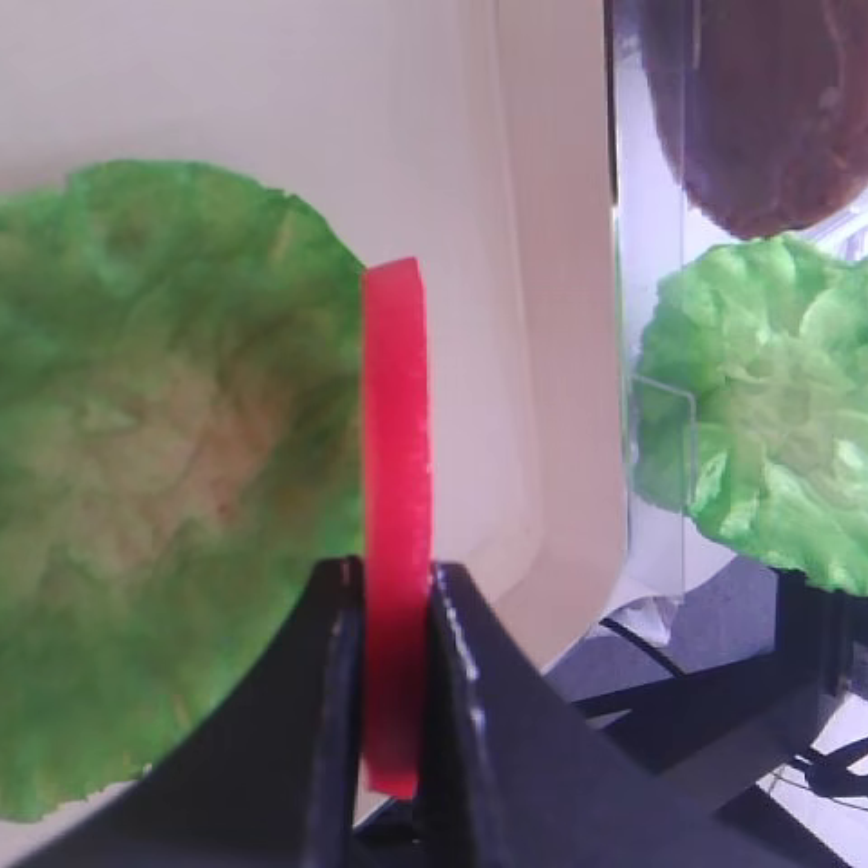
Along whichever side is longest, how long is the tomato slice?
6.6 cm.
